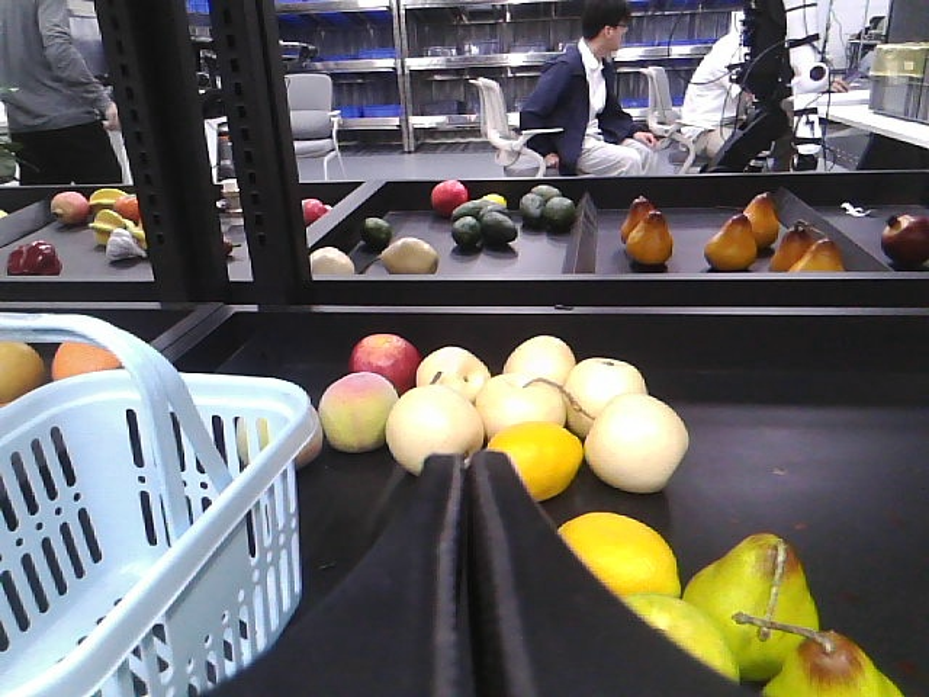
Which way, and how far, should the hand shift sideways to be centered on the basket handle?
For the basket handle: 12.8cm to the left.
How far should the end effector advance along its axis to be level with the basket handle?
Roughly 18.5cm ahead of the tips.
